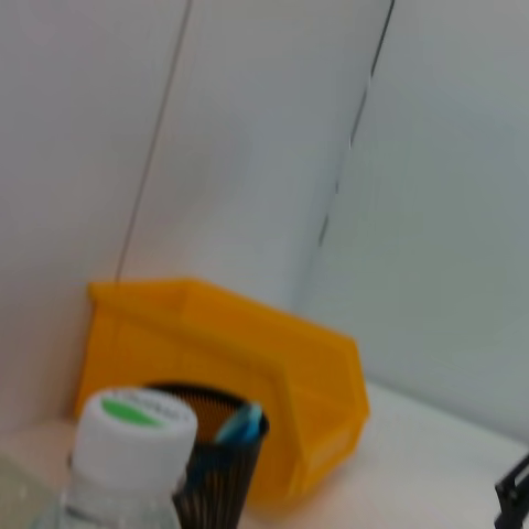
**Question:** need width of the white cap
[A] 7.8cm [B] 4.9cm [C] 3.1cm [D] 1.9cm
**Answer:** [C] 3.1cm

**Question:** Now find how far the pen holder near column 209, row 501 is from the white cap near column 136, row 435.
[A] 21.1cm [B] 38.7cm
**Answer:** [A] 21.1cm

